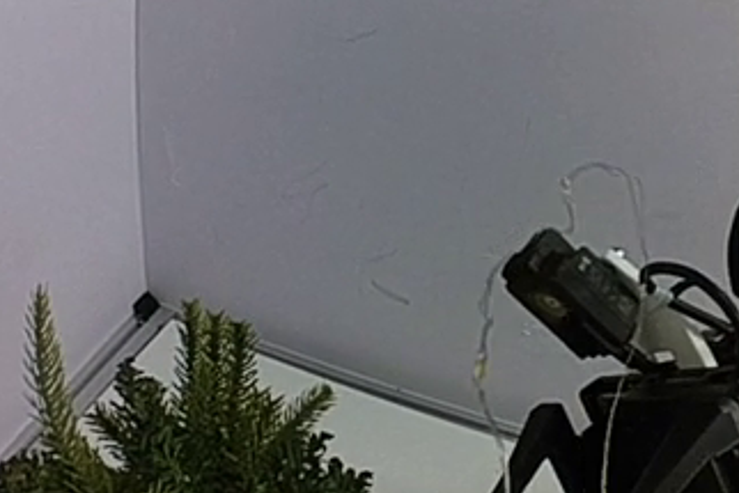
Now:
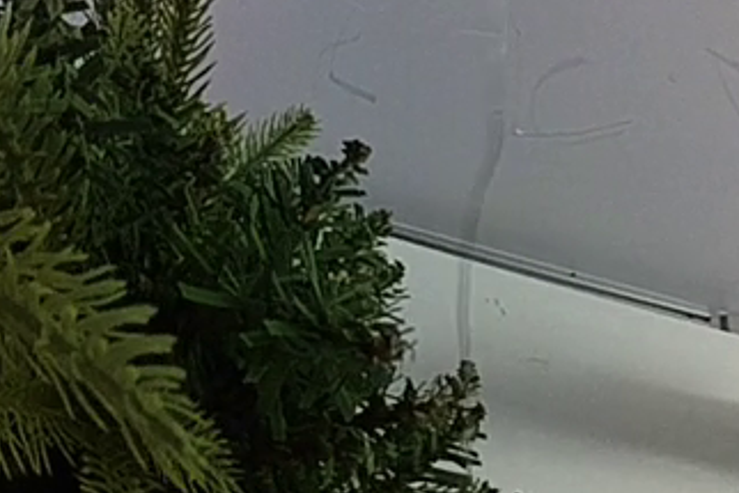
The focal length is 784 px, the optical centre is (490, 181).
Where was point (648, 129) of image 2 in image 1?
hidden
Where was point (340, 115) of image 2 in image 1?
[379, 316]
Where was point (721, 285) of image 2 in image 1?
hidden
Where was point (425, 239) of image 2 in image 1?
[452, 413]
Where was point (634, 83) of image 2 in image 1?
hidden
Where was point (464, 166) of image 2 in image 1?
[483, 357]
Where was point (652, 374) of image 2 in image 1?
out of view
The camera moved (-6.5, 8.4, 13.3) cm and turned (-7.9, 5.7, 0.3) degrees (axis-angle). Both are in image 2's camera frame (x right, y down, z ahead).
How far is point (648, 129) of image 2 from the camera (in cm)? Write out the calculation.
In image 1: hidden, so can't triangulate
Depth ≈ 63.4 cm
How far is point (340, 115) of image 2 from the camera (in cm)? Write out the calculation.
In image 1: (379, 316)
Lens distortion: small
With the camera's turn undone = (379, 316) rotated by (7.9, -5.7, -0.3) degrees = (301, 209)
Shift in y = 209 - 115 = 94 px
Pixels from centre = 209 - 181 = 28 px
Depth = (focal length · move down - pixels from centre · move ahead) / shift = (784 · 8.4 - 28 · 13.3) / 94 = (6585.6 - 372.4) / 94 = 6213.2 / 94 = 66.1 cm
